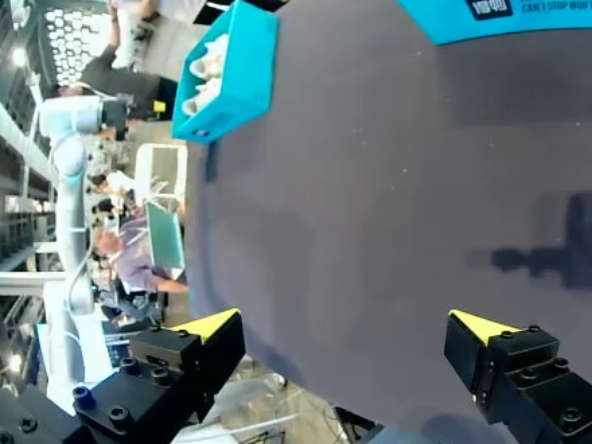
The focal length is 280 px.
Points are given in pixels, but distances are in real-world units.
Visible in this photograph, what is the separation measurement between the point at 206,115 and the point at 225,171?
0.632ft

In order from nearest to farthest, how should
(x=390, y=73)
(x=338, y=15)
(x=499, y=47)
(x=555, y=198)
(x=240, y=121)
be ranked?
(x=555, y=198)
(x=499, y=47)
(x=390, y=73)
(x=338, y=15)
(x=240, y=121)

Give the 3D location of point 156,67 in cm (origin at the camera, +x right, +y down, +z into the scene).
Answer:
(-331.0, -335.4, 516.3)

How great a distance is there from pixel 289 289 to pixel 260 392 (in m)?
1.656

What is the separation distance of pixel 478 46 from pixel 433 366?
1.579 feet

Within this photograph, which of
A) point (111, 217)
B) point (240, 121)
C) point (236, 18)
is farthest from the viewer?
point (111, 217)

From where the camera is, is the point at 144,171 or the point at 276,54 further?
the point at 144,171

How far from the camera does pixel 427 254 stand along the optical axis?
1.190ft

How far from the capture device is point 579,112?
0.619 feet

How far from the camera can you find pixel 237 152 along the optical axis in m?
0.755

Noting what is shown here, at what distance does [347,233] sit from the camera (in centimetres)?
47.0

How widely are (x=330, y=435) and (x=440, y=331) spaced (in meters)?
1.864

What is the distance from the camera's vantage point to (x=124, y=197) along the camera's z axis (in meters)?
4.456

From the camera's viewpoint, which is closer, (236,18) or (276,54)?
(236,18)

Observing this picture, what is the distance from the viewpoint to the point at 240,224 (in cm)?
74.0

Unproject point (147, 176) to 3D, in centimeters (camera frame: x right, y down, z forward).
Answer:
(-131.2, -37.1, 220.8)

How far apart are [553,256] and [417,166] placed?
8.97 inches

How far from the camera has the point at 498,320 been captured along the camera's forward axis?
28.0 cm

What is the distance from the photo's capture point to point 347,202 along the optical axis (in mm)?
469

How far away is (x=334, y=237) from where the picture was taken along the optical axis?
1.616 ft

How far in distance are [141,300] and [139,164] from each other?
10.234ft

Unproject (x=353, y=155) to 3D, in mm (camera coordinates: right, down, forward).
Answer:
(94, -112, 458)

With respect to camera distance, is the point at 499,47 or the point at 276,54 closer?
the point at 499,47
